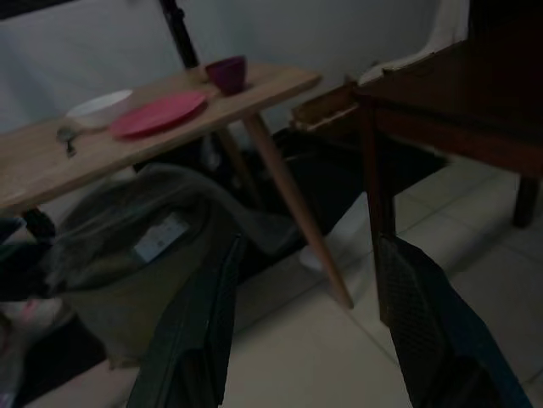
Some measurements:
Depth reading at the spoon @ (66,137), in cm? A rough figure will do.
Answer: 76
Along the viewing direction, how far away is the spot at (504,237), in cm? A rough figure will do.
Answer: 103
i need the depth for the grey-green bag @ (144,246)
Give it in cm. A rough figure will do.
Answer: 85
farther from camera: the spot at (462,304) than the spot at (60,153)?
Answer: No
